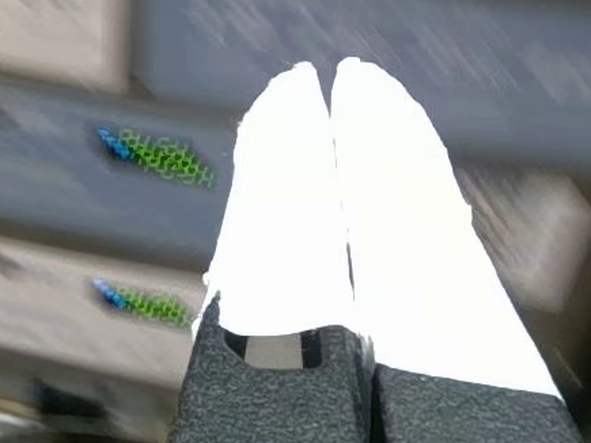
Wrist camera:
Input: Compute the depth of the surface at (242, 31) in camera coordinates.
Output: About 49.0 cm.
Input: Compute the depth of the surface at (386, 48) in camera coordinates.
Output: About 48.9 cm.
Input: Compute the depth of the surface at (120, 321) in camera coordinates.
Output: About 65.7 cm.
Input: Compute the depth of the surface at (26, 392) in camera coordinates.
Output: About 73.5 cm.
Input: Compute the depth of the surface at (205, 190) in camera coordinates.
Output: About 56.8 cm.
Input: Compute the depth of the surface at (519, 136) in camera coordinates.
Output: About 52.4 cm.
